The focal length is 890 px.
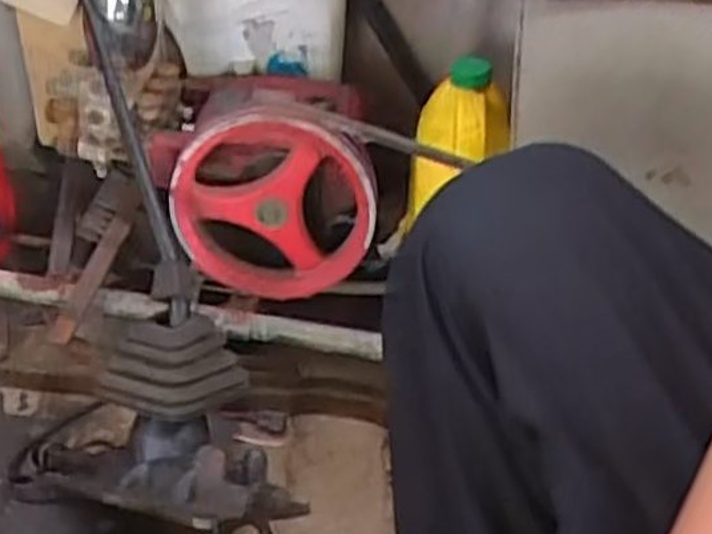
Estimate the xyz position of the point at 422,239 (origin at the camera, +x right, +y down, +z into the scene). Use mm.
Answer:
(30, -12, 413)

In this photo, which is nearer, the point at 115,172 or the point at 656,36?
the point at 656,36

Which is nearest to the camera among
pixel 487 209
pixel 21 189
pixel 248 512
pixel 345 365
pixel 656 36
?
pixel 487 209

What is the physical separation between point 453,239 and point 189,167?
1.408 ft

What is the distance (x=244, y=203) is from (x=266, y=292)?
0.322 ft

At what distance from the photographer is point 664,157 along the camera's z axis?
2.508 ft

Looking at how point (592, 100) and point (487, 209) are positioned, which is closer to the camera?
point (487, 209)

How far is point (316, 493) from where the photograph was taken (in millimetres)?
811

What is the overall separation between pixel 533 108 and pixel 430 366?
15.76 inches

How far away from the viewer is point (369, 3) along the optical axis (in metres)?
0.994

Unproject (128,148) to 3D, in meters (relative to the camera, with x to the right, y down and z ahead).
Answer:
(-0.215, -0.112, 0.837)

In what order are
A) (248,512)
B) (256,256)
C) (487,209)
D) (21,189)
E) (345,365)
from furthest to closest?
(21,189) → (345,365) → (256,256) → (248,512) → (487,209)

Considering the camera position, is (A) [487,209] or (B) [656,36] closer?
(A) [487,209]

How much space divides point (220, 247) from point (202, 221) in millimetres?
31

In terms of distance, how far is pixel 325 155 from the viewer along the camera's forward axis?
30.43 inches

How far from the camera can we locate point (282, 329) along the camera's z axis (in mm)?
854

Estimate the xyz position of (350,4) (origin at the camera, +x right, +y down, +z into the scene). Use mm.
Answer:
(-7, -282, 988)

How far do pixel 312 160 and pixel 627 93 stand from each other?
10.17 inches

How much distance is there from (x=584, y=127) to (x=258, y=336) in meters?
0.348

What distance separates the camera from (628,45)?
2.456ft

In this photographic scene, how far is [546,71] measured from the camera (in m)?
0.763

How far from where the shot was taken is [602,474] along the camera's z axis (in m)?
0.416

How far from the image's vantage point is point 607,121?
752mm
